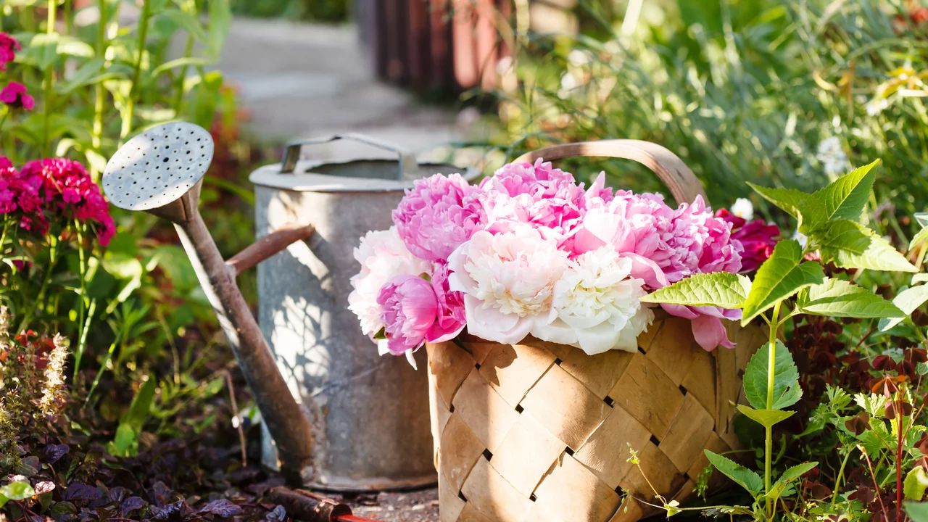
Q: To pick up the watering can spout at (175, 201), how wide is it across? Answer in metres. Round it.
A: About 0.12 m across.
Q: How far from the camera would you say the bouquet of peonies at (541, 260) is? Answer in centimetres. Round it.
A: Maybe 108 cm.
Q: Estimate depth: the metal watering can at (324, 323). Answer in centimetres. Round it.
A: I'd say 139 cm.
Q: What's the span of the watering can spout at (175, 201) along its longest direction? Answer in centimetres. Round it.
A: Roughly 39 cm.
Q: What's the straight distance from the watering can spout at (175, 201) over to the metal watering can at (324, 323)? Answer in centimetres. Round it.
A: Around 26 cm.
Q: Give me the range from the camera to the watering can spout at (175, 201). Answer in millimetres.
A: 1200 mm.
